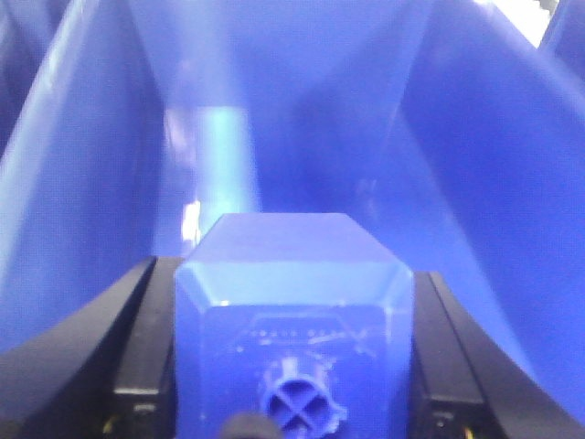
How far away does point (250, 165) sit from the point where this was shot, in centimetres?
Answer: Close to 47.2cm.
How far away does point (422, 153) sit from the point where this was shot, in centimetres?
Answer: Close to 49.1cm.
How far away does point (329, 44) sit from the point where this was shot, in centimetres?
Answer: Close to 49.0cm.
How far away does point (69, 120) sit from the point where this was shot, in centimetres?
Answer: Close to 26.9cm.
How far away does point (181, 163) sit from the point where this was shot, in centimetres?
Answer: Close to 46.7cm.
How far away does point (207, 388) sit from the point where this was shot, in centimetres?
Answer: Close to 7.7cm.
